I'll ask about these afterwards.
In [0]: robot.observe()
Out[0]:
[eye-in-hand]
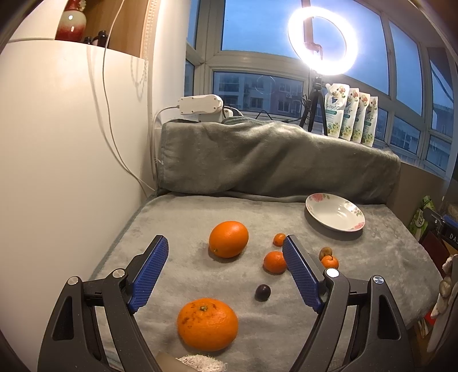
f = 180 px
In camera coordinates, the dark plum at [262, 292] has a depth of 0.218 m.
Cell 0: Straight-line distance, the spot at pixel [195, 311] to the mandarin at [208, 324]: 0.022 m.
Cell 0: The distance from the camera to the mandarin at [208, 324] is 0.145 m.
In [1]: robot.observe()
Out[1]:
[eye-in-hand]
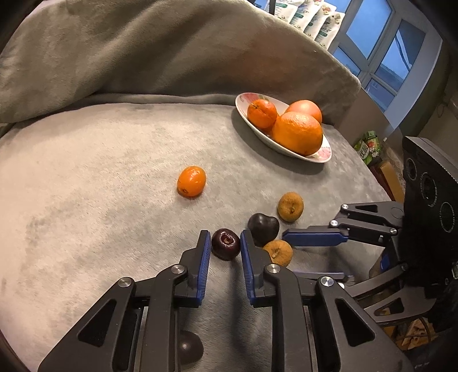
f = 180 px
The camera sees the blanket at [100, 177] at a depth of 0.130 m.
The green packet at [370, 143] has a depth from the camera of 0.595 m.
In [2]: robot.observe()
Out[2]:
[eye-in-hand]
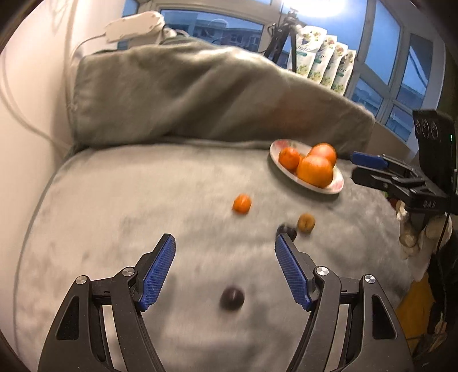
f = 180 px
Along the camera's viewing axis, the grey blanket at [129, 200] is 0.216 m out.
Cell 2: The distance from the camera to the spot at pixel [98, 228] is 0.172 m.
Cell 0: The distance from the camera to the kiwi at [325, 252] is 0.279 m.
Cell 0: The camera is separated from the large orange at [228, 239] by 0.284 m.
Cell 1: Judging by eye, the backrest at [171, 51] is 0.186 m from the camera.
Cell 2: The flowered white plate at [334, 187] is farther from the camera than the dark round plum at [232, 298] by 0.168 m.
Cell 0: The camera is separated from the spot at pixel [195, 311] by 0.160 m.
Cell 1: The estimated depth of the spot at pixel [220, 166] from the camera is 0.187 m.
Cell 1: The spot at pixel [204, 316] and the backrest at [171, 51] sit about 0.304 m from each other.
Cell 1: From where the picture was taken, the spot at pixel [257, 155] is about 0.220 m away.
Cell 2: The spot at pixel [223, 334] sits 0.122 m from the camera.
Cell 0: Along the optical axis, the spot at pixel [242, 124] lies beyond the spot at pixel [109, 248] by 0.122 m.
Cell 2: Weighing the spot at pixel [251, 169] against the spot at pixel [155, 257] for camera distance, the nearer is the spot at pixel [155, 257].
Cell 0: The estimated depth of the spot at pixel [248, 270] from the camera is 0.274 m.
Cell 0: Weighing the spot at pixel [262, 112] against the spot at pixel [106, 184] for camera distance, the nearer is the spot at pixel [106, 184].
